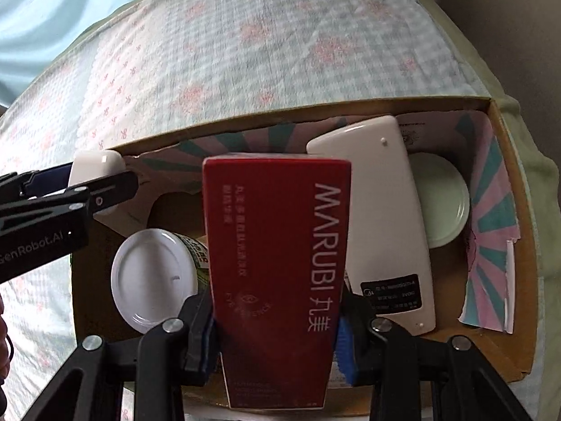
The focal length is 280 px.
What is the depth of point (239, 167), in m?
0.077
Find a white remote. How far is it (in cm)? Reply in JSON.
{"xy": [387, 249], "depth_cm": 15.8}
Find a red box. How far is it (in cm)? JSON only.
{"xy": [277, 213], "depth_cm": 8.0}
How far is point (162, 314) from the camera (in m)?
0.150
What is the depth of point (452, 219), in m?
0.163
